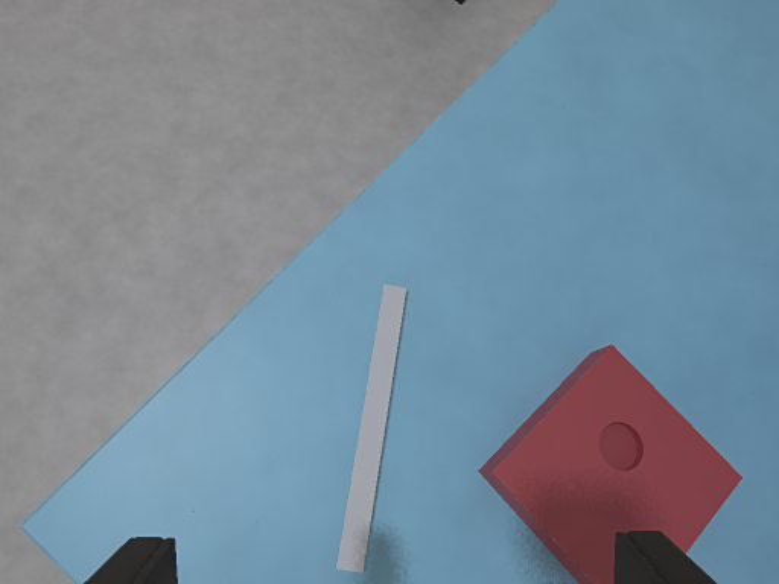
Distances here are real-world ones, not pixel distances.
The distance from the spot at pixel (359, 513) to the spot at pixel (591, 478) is 12.6 cm.
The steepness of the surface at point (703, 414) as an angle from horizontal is 0 degrees.
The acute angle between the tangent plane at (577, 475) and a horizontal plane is 0 degrees.
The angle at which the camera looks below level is 71 degrees.
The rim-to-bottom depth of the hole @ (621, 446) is 0.7 cm.
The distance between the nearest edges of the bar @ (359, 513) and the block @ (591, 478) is 5.7 cm.
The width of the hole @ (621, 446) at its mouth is 2.6 cm.
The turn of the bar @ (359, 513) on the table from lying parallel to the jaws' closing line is 80 degrees.
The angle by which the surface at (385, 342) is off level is 0 degrees.
